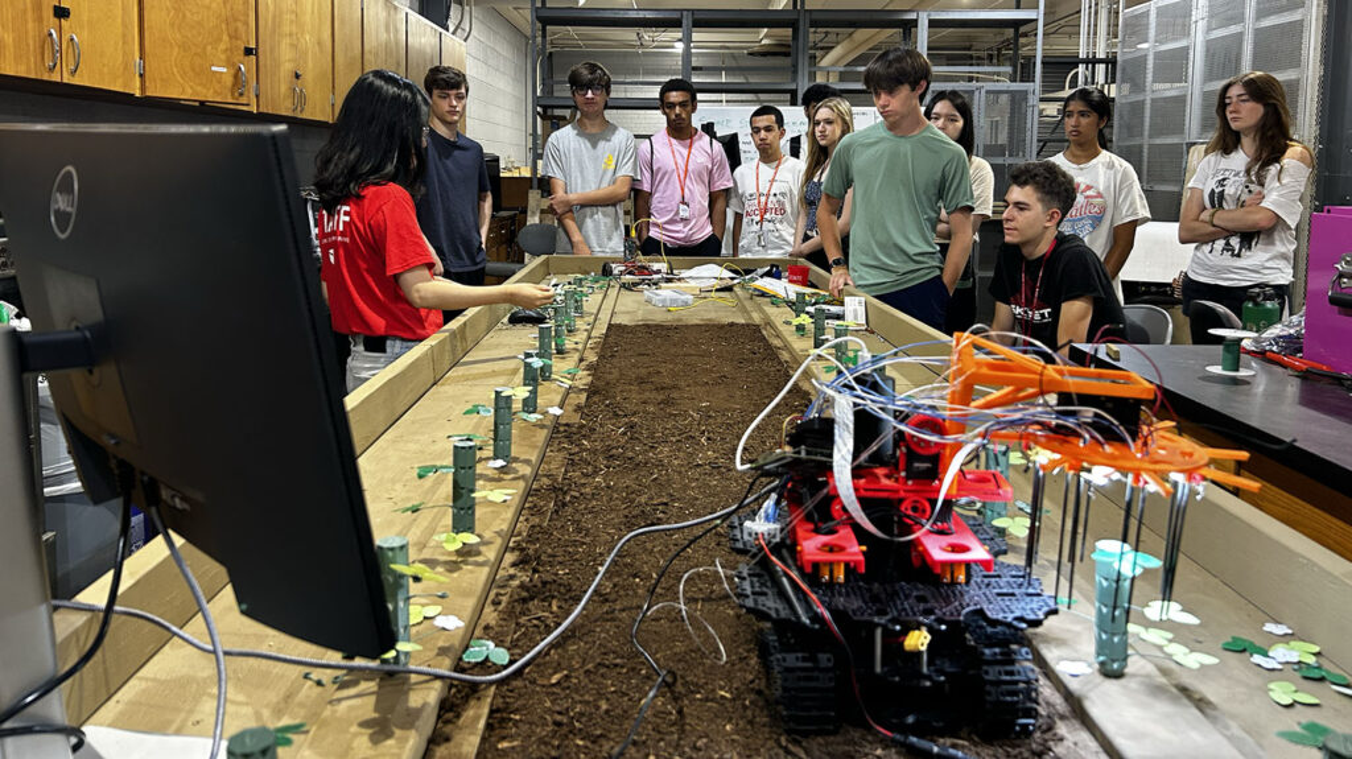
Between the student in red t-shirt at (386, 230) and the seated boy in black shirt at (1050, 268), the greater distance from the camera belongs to the seated boy in black shirt.
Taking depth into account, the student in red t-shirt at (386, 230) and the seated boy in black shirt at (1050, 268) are 207.8 cm apart.
